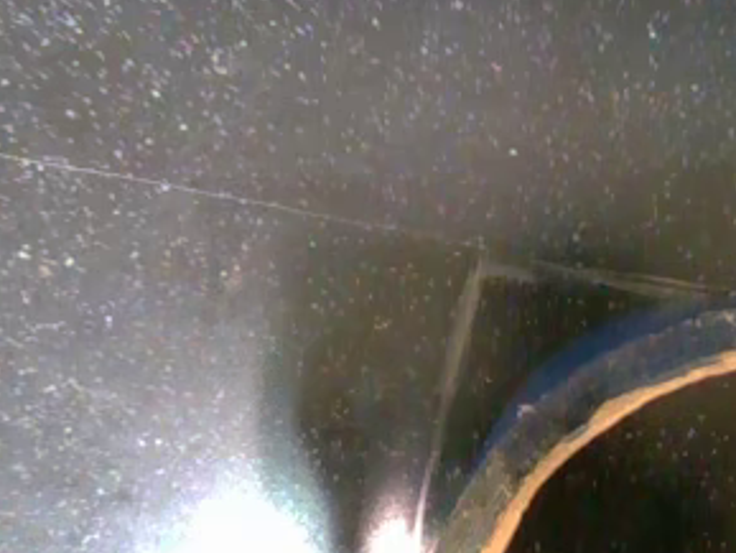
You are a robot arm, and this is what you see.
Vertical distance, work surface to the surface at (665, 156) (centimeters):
0
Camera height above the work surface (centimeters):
14
